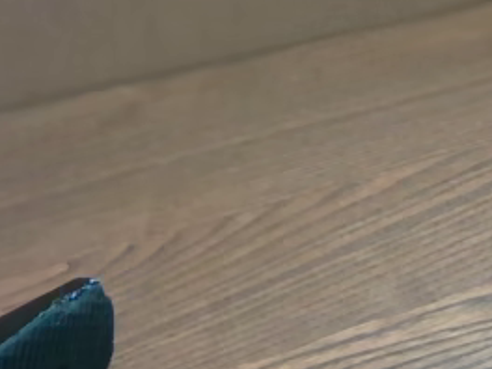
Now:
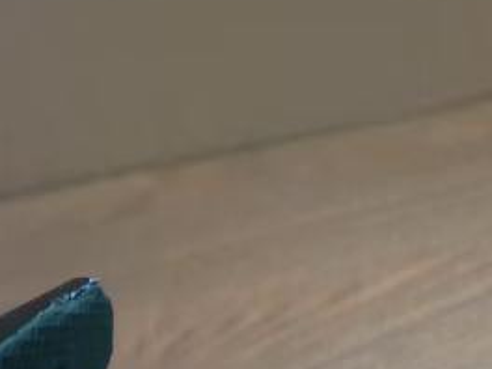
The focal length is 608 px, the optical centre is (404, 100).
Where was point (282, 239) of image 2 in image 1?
[273, 144]
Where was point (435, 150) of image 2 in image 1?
[430, 53]
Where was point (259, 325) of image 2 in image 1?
[252, 226]
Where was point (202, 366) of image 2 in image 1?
[194, 266]
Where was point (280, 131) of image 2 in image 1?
[269, 39]
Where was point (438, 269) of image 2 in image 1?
[434, 167]
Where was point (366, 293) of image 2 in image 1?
[360, 192]
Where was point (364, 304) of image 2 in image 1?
[358, 203]
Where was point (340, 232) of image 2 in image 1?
[332, 135]
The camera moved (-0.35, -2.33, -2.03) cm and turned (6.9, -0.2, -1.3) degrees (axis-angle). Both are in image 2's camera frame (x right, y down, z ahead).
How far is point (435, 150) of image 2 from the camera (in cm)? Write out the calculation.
Same point in image 1: (430, 53)
Lens distortion: small
With the camera's turn undone = (430, 53) rotated by (-6.9, 0.2, 1.3) degrees = (432, 127)
Shift in y = 127 - 150 = -23 px
Pixels from centre = 127 - 100 = 27 px
Depth = (focal length * move down - pixels from centre * move ahead) / shift = (608 * (-2.33) - 27 * (-2.03)) / (-23) = (-1416.64 - (-54.81)) / (-23) = -1361.83 / (-23) = 59.2 cm
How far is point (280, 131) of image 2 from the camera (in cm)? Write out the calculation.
Same point in image 1: (269, 39)
Lens distortion: small
With the camera's turn undone = (269, 39) rotated by (-6.9, 0.2, 1.3) degrees = (272, 109)
Shift in y = 109 - 131 = -22 px
Pixels from centre = 109 - 100 = 9 px
Depth = (focal length * move down - pixels from centre * move ahead) / shift = (608 * (-2.33) - 9 * (-2.03)) / (-22) = (-1416.64 - (-18.27)) / (-22) = -1398.37 / (-22) = 63.6 cm
